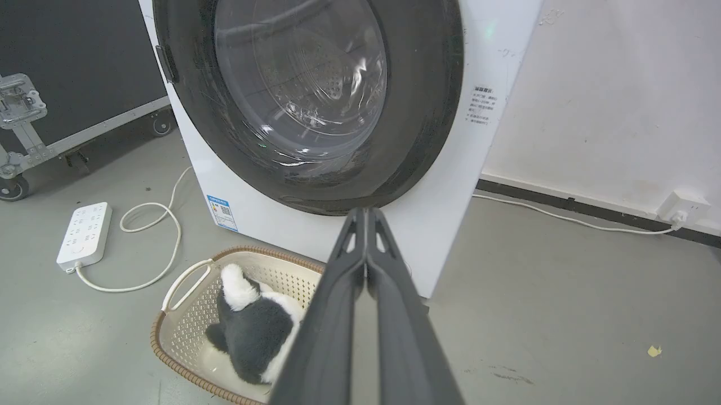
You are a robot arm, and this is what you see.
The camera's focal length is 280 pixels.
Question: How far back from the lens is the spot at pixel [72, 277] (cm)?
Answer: 65 centimeters

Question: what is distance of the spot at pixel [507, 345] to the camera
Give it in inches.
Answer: 23 inches

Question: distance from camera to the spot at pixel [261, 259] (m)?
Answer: 0.56 meters

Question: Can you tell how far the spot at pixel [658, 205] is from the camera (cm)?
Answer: 82 centimeters

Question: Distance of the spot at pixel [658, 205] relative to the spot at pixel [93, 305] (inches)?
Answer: 62 inches

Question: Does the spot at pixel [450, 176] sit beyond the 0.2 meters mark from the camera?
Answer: Yes

